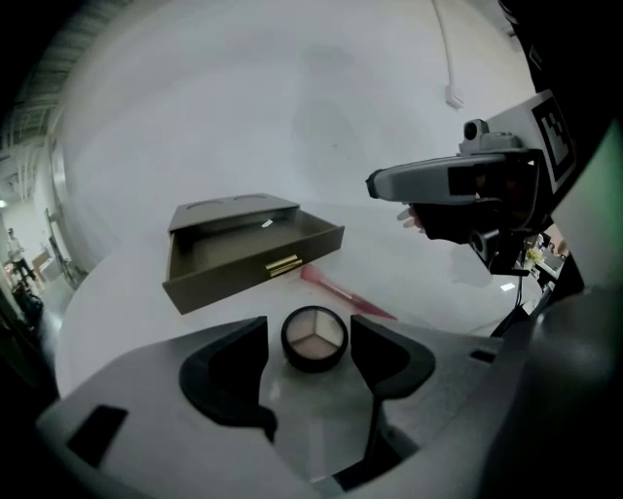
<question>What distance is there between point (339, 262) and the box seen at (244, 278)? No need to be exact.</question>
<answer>0.13m</answer>
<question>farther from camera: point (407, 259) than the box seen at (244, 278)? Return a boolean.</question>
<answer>true</answer>
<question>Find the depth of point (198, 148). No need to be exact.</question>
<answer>0.44m</answer>
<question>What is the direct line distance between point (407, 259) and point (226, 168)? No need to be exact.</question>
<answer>0.65m</answer>
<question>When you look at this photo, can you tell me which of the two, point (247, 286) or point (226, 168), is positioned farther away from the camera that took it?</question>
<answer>point (226, 168)</answer>
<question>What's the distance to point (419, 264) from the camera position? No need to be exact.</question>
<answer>0.22m</answer>
